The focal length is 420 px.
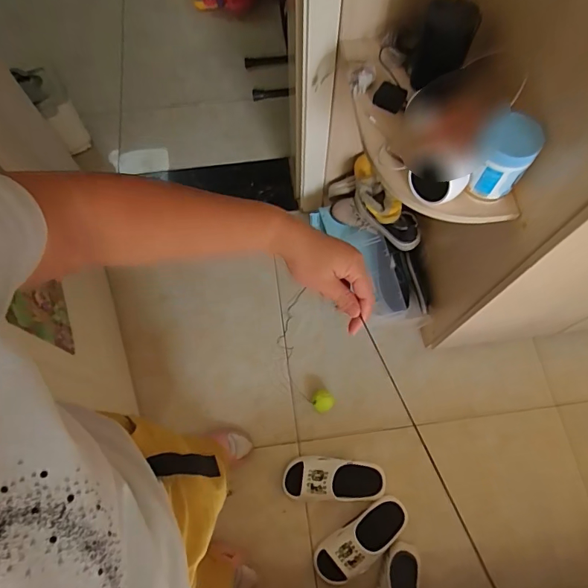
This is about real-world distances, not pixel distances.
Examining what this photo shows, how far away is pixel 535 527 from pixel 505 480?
153 mm

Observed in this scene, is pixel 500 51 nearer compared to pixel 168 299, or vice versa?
pixel 500 51

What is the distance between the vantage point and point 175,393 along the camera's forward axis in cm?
137.0

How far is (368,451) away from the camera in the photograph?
4.183ft

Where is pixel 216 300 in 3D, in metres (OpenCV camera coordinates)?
(-0.247, 0.020, 1.359)

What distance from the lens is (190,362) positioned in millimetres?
1379

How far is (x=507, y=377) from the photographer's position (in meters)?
1.309

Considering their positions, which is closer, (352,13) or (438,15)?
(438,15)

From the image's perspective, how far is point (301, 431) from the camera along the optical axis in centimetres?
125.4

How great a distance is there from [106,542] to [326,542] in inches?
41.75

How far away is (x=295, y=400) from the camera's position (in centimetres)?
126.4

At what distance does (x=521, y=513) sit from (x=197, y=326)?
3.798 ft

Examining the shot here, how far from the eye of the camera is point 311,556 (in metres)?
1.166

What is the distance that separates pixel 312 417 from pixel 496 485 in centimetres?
61.2

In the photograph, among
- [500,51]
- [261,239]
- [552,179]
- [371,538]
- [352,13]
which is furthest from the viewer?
[371,538]

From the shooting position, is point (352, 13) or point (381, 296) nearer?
point (352, 13)

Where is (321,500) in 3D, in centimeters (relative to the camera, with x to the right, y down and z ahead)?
(7.9, 58.4, 120.0)

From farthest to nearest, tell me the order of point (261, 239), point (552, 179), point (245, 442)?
point (245, 442) > point (552, 179) > point (261, 239)

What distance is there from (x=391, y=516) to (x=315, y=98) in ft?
3.697

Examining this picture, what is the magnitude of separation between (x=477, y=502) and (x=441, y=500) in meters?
0.139

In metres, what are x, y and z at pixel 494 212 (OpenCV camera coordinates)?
(0.370, -0.150, 0.782)

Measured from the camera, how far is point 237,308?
1.346 metres

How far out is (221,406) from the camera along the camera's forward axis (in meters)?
1.324
